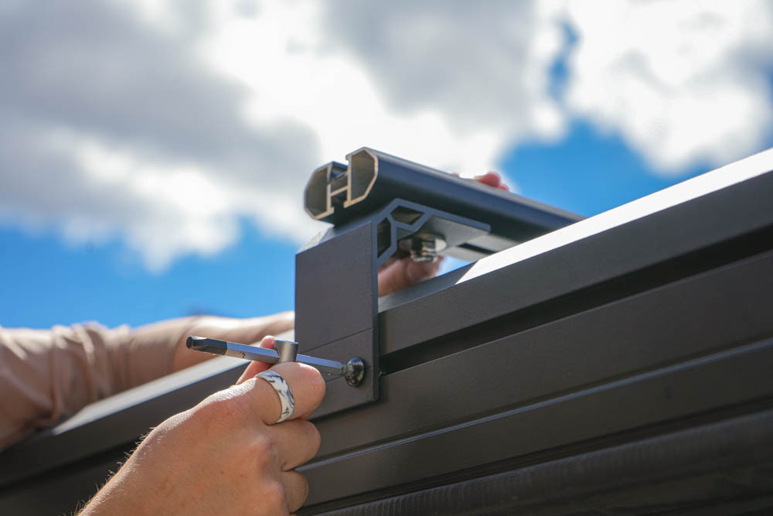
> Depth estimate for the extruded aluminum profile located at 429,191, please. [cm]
That's 48.3 cm.
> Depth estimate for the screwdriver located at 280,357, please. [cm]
That's 42.3 cm.
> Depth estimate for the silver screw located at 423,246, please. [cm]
That's 50.9 cm.
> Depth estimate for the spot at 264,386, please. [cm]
That's 43.5 cm.
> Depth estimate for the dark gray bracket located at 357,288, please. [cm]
That's 45.6 cm.
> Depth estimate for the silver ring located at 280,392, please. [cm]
That's 43.3 cm.
